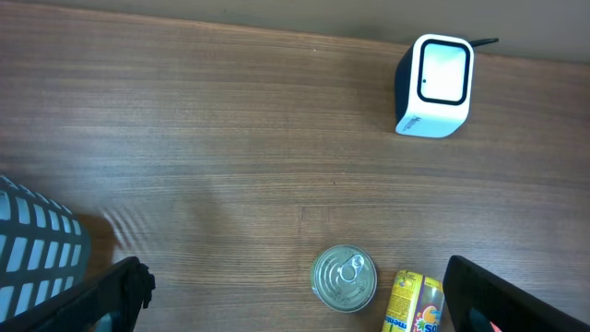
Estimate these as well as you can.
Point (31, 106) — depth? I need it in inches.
15.5 inches
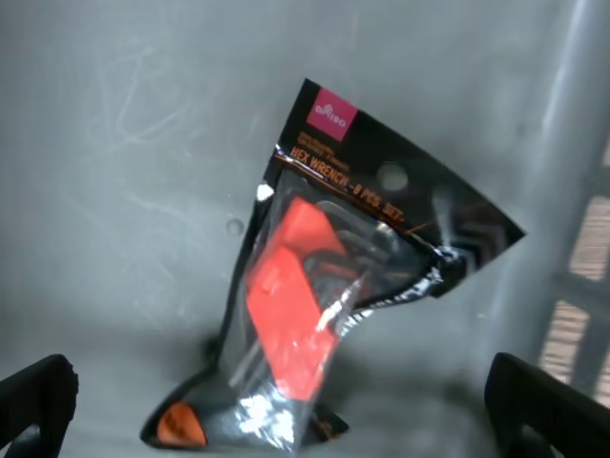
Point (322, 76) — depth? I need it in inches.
5.6 inches
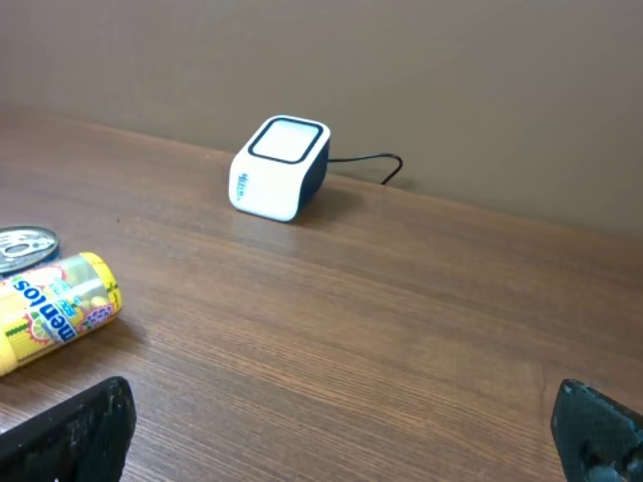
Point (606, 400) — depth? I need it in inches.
3.0 inches
